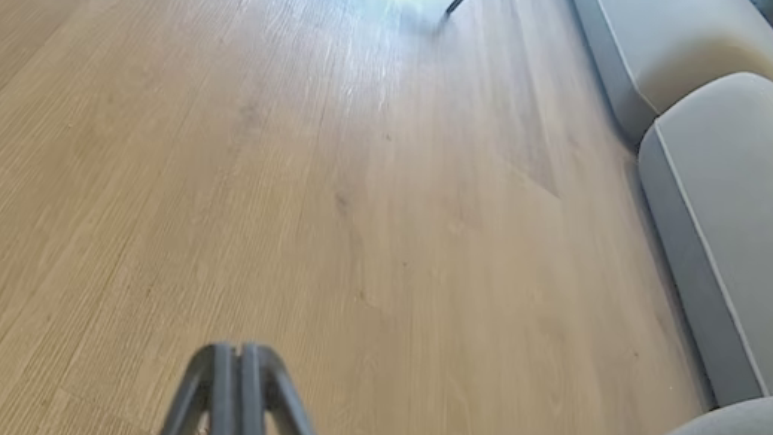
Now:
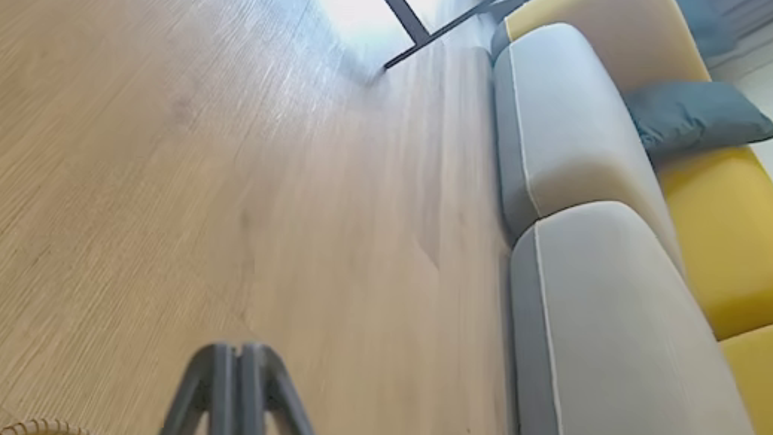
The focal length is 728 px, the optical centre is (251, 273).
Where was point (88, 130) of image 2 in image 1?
[168, 157]
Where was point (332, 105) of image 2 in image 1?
[402, 64]
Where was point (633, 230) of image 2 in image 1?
[767, 96]
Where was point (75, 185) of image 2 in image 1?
[168, 212]
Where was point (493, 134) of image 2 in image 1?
[584, 44]
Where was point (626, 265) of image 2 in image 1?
[767, 137]
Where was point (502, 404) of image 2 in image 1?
[668, 318]
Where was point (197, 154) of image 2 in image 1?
[278, 150]
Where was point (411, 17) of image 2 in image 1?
out of view
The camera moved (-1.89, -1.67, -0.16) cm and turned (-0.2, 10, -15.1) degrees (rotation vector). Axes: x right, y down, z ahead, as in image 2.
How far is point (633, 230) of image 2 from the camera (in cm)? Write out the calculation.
In image 1: (767, 96)
Lens distortion: too large to triangulate
Depth by eye ≈ 165.1 cm
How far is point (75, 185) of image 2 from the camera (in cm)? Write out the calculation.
In image 1: (168, 212)
Lens distortion: small
Without the rotation = (168, 212) rotated by (0.2, -10, 15.1) degrees = (57, 170)
Shift in x = 57 − 75 = -18 px
Pixels from centre = 57 − 251 = -194 px
Depth = (focal length × move right − pixels from centre × move ahead) ÷ shift = (728 × (-1.89) − (-194) × (-0.16)) ÷ (-18) = (-1375.92 − 31.04) ÷ (-18) = -1406.96 ÷ (-18) = 78.2 cm
